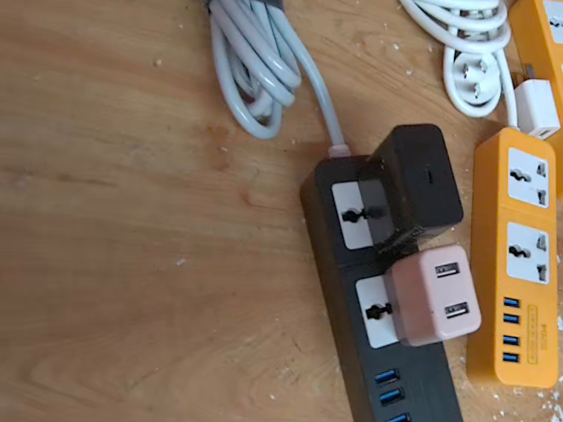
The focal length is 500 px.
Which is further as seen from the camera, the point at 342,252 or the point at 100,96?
the point at 100,96

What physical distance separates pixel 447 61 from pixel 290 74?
0.396 feet

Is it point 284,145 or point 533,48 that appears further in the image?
point 533,48

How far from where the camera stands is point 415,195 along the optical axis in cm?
22.4

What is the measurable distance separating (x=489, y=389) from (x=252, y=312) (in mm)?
149

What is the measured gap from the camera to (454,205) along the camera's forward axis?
0.225 m

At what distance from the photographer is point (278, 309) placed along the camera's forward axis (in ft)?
0.901

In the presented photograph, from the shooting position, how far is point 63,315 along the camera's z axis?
0.256m

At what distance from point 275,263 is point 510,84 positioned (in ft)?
0.661

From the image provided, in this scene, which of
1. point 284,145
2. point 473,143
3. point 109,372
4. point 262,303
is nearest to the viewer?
point 109,372

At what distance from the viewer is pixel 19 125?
277mm

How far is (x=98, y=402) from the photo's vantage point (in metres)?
0.248

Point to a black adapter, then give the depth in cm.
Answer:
[416, 189], 22.4 cm

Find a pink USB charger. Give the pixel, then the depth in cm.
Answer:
(437, 295), 21.4 cm

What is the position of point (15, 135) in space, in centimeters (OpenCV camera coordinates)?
(-10.7, -2.9, 27.5)

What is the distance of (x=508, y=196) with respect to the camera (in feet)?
0.957

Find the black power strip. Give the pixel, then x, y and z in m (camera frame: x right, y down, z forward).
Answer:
(392, 405), at (0.054, 0.091, 0.240)

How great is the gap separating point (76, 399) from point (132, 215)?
8.0 cm

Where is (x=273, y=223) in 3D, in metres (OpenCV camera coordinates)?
(-0.001, 0.007, 0.288)

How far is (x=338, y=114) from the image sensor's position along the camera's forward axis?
314 millimetres
